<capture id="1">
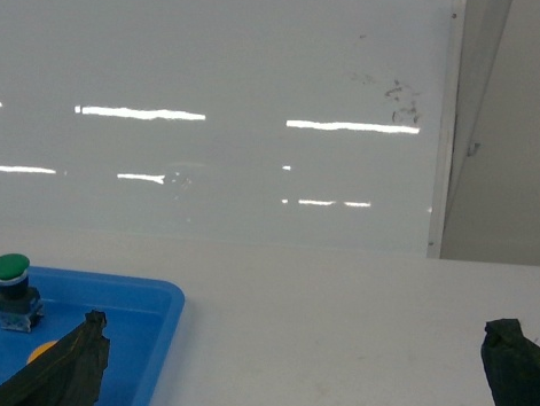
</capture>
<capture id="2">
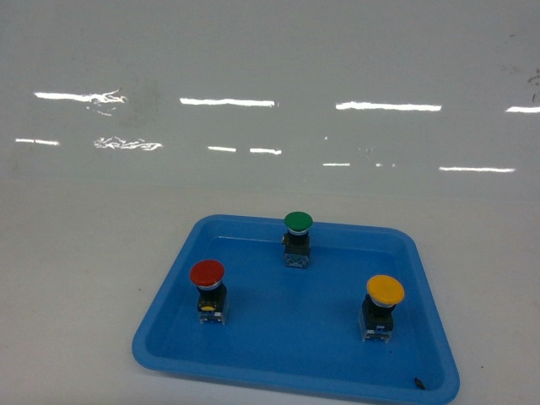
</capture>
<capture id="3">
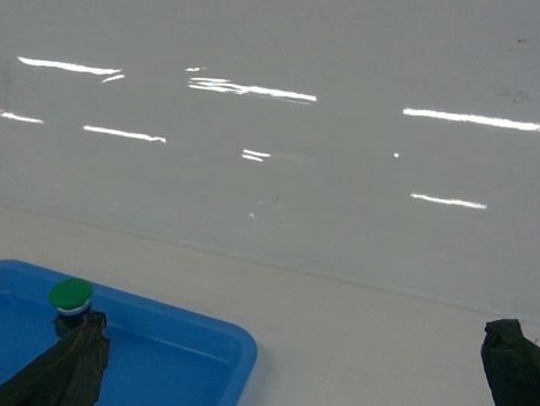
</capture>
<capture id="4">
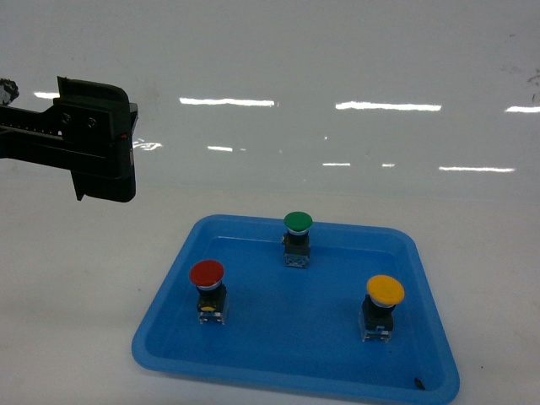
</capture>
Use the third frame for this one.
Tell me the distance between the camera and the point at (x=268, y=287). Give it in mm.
Depth: 528 millimeters.
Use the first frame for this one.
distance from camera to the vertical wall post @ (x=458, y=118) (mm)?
Close to 635 millimeters.
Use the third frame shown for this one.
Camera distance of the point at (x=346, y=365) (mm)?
The depth is 434 millimeters.
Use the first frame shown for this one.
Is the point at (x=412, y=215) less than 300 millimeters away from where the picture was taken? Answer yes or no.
no
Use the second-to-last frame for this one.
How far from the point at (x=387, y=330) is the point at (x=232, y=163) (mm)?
The distance is about 269 millimeters.
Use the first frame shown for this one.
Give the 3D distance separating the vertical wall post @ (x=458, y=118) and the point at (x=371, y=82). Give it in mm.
I get 126 millimeters.
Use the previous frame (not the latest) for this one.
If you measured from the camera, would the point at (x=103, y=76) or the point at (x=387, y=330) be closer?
That would be the point at (x=387, y=330).
